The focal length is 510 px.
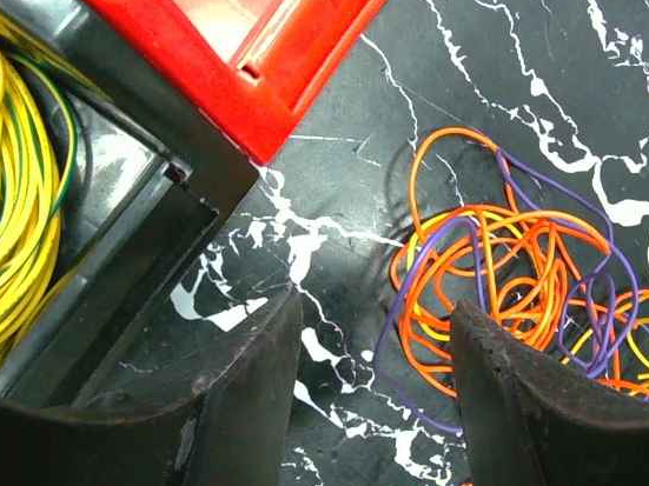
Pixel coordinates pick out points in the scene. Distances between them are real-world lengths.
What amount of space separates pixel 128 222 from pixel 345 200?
0.08 meters

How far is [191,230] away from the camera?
0.447 ft

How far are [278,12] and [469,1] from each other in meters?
0.09

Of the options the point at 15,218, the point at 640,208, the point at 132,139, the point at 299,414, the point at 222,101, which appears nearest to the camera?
the point at 222,101

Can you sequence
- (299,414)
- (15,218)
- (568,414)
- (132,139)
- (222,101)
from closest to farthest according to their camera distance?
1. (568,414)
2. (222,101)
3. (15,218)
4. (132,139)
5. (299,414)

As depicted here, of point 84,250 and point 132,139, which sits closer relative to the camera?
point 84,250

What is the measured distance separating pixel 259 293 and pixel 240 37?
0.271 ft

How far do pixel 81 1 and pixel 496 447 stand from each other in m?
0.10

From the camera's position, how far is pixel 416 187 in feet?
0.60

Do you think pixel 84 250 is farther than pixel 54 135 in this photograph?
No

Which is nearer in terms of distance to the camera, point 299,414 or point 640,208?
point 299,414

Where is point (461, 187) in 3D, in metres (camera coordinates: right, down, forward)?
(0.052, -0.021, 0.188)

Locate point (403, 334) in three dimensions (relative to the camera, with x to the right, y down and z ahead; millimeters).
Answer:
(28, 32, 178)

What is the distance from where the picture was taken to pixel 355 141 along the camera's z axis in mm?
178

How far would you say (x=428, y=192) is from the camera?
18.6cm

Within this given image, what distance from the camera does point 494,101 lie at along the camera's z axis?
18.8 centimetres

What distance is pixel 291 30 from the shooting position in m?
0.12

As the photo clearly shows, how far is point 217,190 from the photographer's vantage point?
130mm

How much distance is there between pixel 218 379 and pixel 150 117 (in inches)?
2.11

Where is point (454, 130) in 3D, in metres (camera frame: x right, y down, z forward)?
(0.047, -0.041, 0.181)

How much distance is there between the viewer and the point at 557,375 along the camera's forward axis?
8.2 centimetres

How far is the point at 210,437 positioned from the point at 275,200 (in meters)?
0.11

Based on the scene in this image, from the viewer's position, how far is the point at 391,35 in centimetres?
17.7
